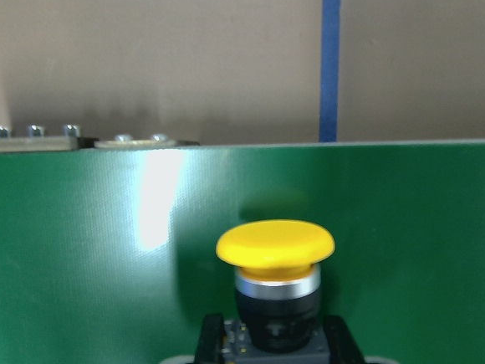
(1) What is the two-direction offset between the gripper axis and the yellow-capped button?
Solution: Left by 0.005 meters; up by 0.044 meters.
(2) Estimate the camera's range to the yellow-capped button.
Solution: 0.128 meters.
